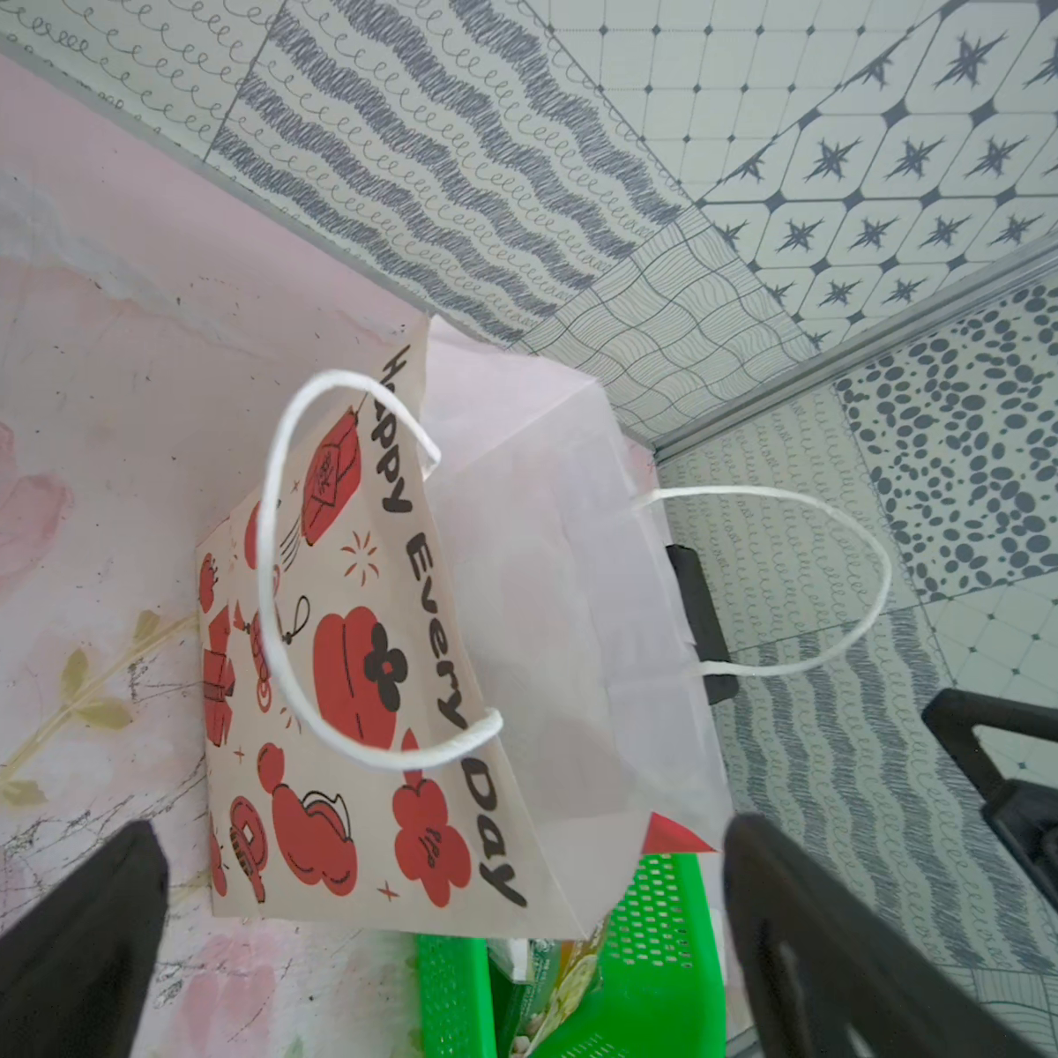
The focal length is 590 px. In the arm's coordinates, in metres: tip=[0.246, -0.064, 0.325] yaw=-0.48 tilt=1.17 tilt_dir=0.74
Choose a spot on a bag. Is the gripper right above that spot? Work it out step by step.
Bag: pixel (389, 661)
Going straight down, the gripper lands at: (47, 902)
Error right in the image ≈ 0.054 m
Error up in the image ≈ 0.070 m
Image right, in the arm's axes = (cos(yaw), sin(yaw)) = (cos(-0.48), sin(-0.48)) = (0.887, -0.462)
Image up, in the arm's axes = (-sin(yaw), cos(yaw)) = (0.462, 0.887)
Move = error right * image right + error up * image up = 0.054 * (0.887, -0.462) + 0.070 * (0.462, 0.887) = (0.080, 0.037) m
New position = tip + move = (0.246, -0.064) + (0.080, 0.037) = (0.326, -0.027) m
Length of the move = sqrt(0.080^2 + 0.037^2) = 0.088 m
Lined up (within 0.02 m)? 0.088 >= 0.02, so no
